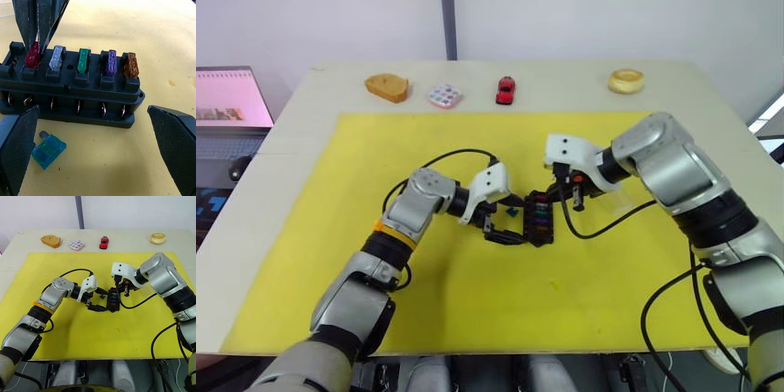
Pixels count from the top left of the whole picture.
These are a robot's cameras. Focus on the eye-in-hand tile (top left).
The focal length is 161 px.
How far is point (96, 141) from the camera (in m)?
0.111
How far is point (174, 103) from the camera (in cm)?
13.3
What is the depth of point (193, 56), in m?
0.173
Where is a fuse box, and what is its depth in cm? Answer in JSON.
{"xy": [70, 92], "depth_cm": 10.4}
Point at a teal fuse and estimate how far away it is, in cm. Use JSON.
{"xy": [48, 151], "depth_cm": 9.9}
